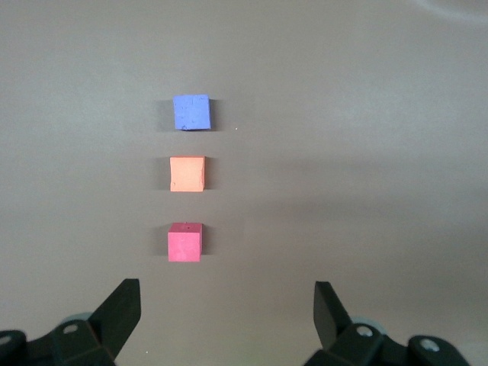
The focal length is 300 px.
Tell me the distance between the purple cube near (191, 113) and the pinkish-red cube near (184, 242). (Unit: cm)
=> 24.0 centimeters
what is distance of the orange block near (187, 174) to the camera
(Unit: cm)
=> 53.7 centimeters
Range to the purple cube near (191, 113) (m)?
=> 0.524 meters
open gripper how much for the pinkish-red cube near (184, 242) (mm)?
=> 65 millimeters
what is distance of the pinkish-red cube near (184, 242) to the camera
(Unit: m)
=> 0.563 meters
